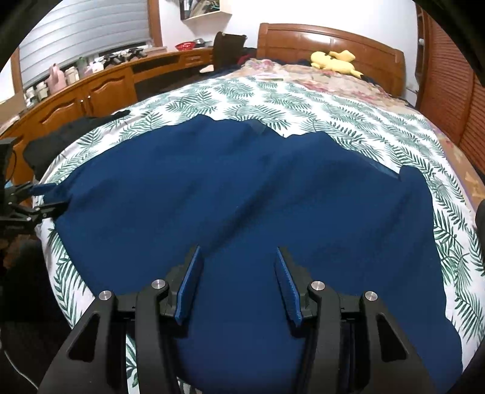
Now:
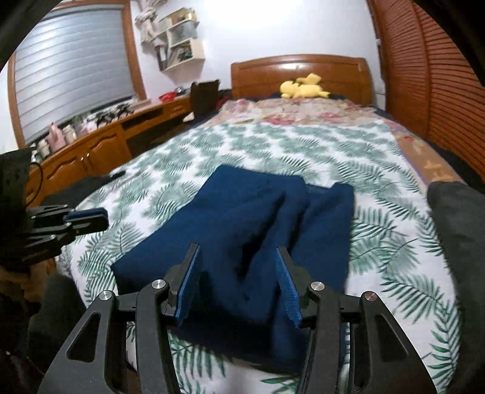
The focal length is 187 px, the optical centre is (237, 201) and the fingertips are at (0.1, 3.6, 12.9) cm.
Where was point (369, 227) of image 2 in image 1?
[438, 230]
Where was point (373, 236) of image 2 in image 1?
[444, 242]
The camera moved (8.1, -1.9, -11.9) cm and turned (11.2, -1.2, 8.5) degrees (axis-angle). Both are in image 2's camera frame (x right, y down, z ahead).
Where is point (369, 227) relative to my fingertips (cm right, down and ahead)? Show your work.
Match in image 1: (438, 230)
Lens distortion: too large to triangulate
Depth ≈ 25.1 cm
Right of the camera ≈ 22.1 cm
Down from the camera ≈ 4.3 cm
From the fingertips = (right, down, depth) - fingertips = (22.1, 4.3, 25.1) - (0.1, 3.6, 12.9) = (22.0, 0.7, 12.2) cm
Between the fingers? no
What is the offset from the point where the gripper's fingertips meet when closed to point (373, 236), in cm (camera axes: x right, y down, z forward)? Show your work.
Match in image 1: (444, 242)
Lens distortion: too large to triangulate
Depth ≈ 23.1 cm
Right of the camera ≈ 21.4 cm
Down from the camera ≈ 5.5 cm
From the fingertips = (right, down, depth) - fingertips = (21.4, 5.5, 23.1) - (0.1, 3.6, 12.9) = (21.3, 1.9, 10.2) cm
Between the fingers? no
